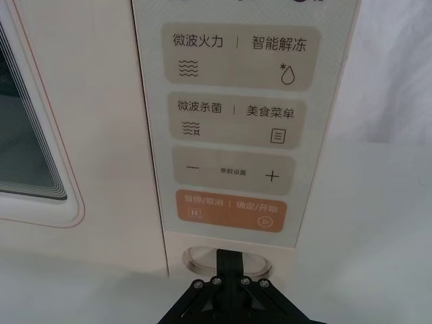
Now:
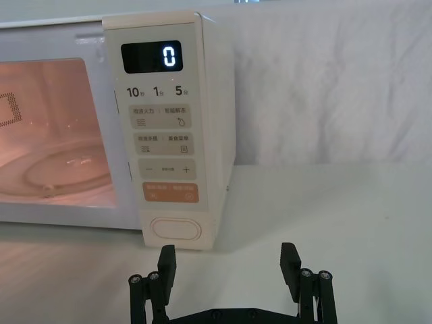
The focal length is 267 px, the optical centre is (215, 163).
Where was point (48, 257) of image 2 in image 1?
[11, 284]
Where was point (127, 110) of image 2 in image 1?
[159, 35]
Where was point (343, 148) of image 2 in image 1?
[414, 122]
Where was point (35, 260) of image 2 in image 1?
out of view
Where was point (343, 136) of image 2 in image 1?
[418, 106]
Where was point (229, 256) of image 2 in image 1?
[304, 300]
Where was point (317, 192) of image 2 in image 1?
[402, 188]
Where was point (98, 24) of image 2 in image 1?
out of view
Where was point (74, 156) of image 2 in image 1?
hidden
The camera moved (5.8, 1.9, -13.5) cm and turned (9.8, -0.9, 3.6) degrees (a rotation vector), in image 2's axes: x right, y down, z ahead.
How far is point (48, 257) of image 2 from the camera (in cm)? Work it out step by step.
Match in image 1: (11, 284)
Lens distortion: small
Without the rotation = (11, 284) rotated by (-9.8, 0.9, -3.6) degrees = (7, 357)
Disparity in y = 357 - 257 = 100 px
Pixels from centre = 357 - 163 = 194 px
Depth = (focal length × move down - pixels from centre × move ahead) / disparity = (267 × 1.9 - 194 × (-13.5)) / 100 = (507.3 - (-2619)) / 100 = 3126.3 / 100 = 31.3 cm
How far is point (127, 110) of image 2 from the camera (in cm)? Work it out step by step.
Match in image 1: (159, 35)
Lens distortion: small
Without the rotation = (159, 35) rotated by (-9.8, 0.9, -3.6) degrees = (161, 91)
Disparity in x = 161 - 127 = 34 px
Pixels from centre = 161 - 215 = -54 px
Depth = (focal length × move right - pixels from centre × move ahead) / disparity = (267 × 5.8 - (-54) × (-13.5)) / 34 = (1548.6 - 729) / 34 = 819.6 / 34 = 24.1 cm
